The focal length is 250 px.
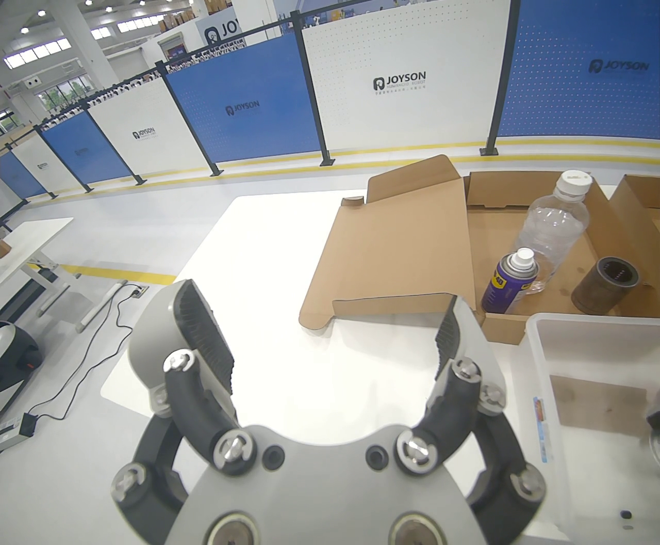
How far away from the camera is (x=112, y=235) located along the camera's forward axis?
2637 mm

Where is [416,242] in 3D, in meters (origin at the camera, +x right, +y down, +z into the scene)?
(0.155, -0.069, 0.419)

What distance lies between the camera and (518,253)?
0.28 metres

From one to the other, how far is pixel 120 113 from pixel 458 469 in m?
4.23

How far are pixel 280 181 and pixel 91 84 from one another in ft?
9.89

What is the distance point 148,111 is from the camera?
263.1cm

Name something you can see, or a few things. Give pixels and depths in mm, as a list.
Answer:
- bin (537,331): 251 mm

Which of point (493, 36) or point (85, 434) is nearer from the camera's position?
point (85, 434)

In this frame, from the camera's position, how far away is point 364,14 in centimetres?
160.4

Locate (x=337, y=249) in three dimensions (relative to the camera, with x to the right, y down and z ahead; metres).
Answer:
(0.025, -0.070, 0.503)

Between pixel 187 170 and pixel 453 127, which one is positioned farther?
pixel 187 170

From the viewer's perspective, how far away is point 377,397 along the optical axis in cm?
32.8

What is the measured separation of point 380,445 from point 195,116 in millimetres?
3389

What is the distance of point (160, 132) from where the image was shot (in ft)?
9.29

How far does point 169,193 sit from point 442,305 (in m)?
3.59

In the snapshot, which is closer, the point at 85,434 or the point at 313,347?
the point at 313,347

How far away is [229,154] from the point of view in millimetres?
2832

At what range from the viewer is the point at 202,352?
0.09 meters
